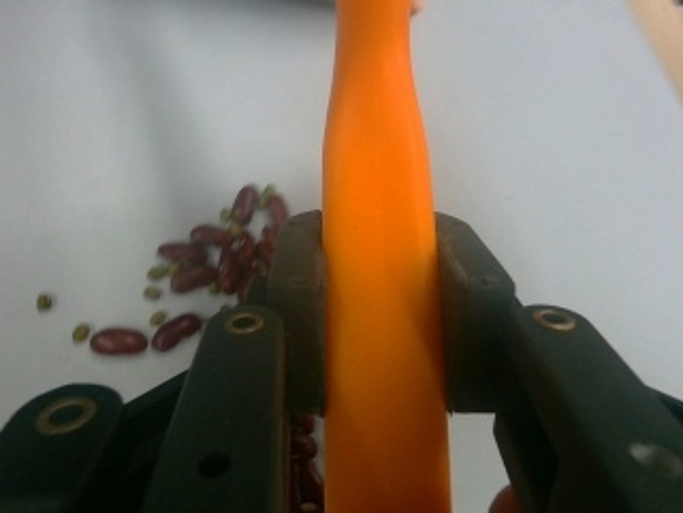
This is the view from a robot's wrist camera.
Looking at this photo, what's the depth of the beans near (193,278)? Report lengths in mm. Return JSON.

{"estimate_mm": 161}

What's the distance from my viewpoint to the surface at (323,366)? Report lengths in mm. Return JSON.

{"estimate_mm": 79}

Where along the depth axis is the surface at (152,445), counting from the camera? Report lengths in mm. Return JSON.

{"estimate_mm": 66}

